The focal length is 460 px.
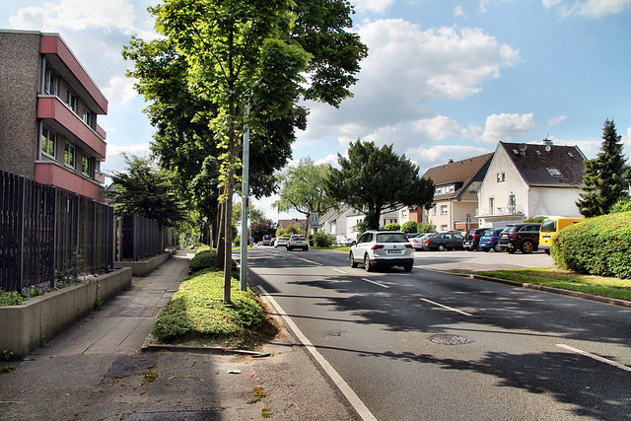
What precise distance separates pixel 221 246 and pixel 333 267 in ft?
24.2

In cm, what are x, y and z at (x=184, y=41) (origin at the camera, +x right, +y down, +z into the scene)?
(-228, -294, 806)

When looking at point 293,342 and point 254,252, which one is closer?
point 293,342

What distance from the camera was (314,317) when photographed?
915cm

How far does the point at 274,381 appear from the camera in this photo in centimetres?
528

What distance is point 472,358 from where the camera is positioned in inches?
239

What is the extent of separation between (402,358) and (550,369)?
1763 mm

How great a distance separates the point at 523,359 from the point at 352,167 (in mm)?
44236

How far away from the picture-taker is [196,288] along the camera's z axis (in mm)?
10133

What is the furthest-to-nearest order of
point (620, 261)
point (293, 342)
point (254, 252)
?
1. point (254, 252)
2. point (620, 261)
3. point (293, 342)

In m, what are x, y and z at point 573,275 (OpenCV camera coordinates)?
(8.64, 2.18, 15.50)

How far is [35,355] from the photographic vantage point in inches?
234

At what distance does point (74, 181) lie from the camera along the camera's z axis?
23.7 m

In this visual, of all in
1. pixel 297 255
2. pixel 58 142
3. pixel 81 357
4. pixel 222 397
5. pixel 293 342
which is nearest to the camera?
pixel 222 397

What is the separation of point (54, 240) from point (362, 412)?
6.57m

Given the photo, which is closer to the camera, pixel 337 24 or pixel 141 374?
pixel 141 374

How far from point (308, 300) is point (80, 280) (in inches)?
200

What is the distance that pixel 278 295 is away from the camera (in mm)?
12352

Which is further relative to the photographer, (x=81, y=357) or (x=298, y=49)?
(x=298, y=49)

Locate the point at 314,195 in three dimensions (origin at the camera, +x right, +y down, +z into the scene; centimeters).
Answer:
(-24, -243, 7606)

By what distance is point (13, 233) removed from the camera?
22.1 feet

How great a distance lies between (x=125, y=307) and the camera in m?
10.1

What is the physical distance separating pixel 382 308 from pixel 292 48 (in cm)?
575
